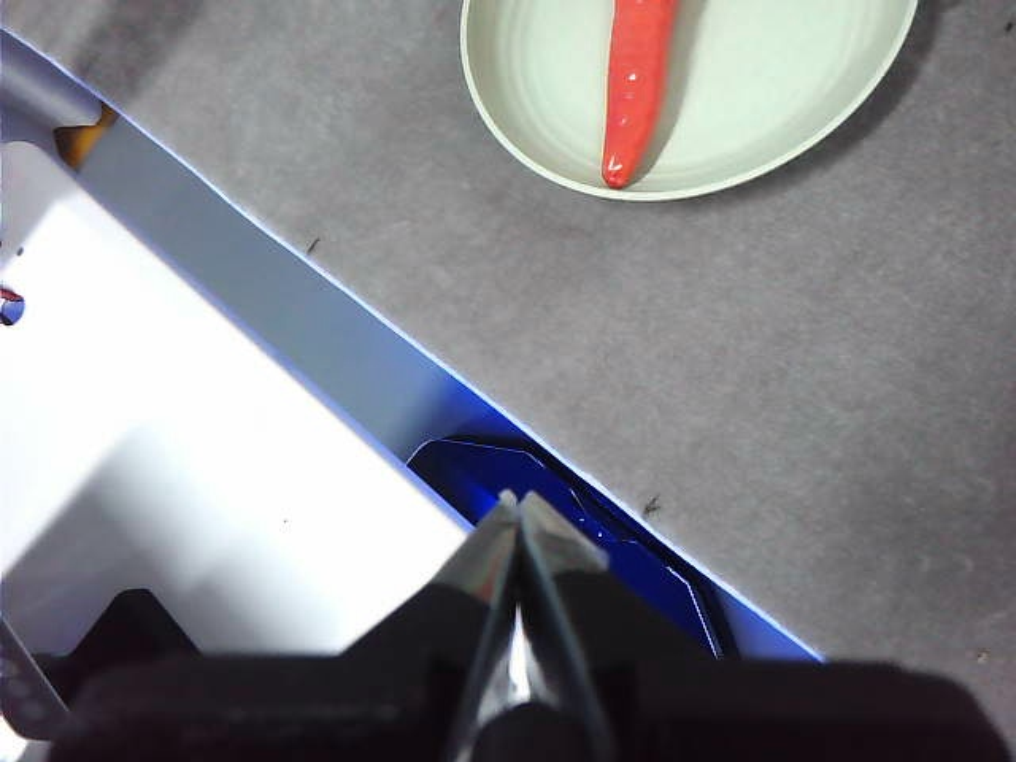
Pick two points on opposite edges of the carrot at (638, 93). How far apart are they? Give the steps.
Physical size ~ 2.5 cm
Edges: (607, 91), (662, 96)
Apparent size = sqrt((662 - 607)**2 + (96 - 91)**2) = 55 px
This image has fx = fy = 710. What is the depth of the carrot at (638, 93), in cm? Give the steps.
Depth = focal length * physical size / apparent size = 710 * 2.5 / 55 = 32.3 cm
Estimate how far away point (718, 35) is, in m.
0.333
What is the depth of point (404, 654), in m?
0.077
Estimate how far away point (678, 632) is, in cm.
8.7
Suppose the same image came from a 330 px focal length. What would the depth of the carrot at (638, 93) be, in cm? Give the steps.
Depth = focal length * physical size / apparent size = 330 * 2.5 / 55 = 15.0 cm
